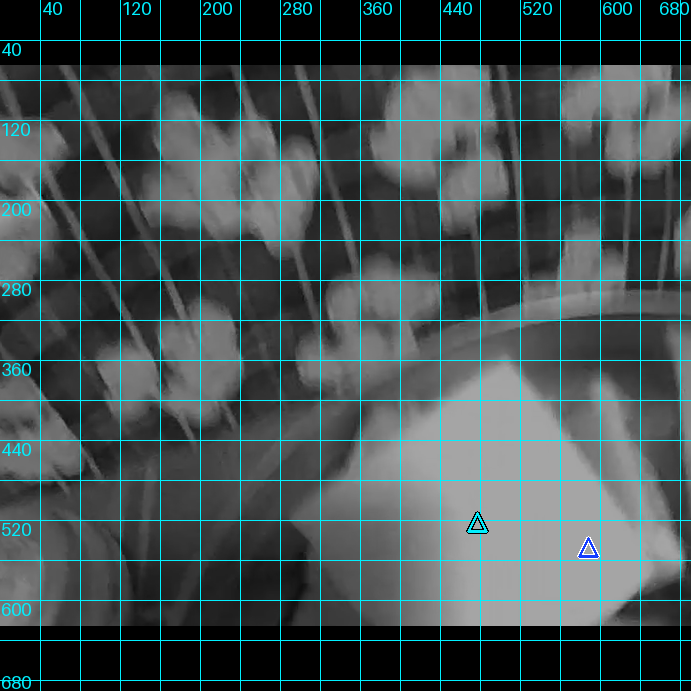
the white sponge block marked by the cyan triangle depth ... 11.1 cm
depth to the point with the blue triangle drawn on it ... 10.8 cm
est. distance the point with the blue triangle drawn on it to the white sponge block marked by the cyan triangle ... 2.4 cm
